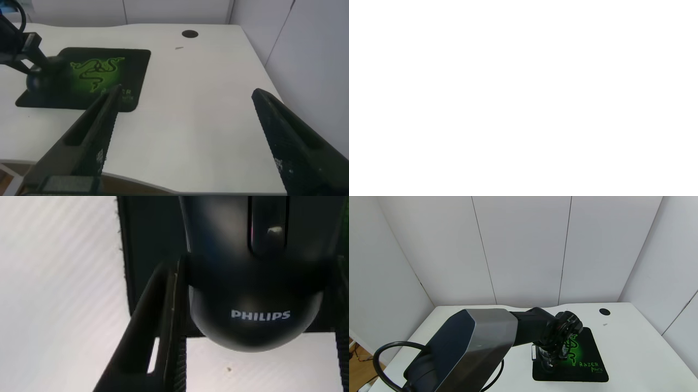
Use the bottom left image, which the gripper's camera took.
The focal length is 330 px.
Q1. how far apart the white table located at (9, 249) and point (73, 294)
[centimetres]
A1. The white table located at (9, 249) and point (73, 294) sit about 3.7 centimetres from each other.

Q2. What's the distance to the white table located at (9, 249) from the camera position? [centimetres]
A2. The range from the camera to the white table located at (9, 249) is 17.9 centimetres.

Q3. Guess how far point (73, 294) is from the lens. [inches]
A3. Point (73, 294) appears at a camera distance of 7.4 inches.

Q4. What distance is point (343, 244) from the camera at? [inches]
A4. The camera sees point (343, 244) at a depth of 6.4 inches.

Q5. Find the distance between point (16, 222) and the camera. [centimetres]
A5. The range from the camera to point (16, 222) is 17.3 centimetres.

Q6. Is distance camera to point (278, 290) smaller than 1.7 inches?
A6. Nope

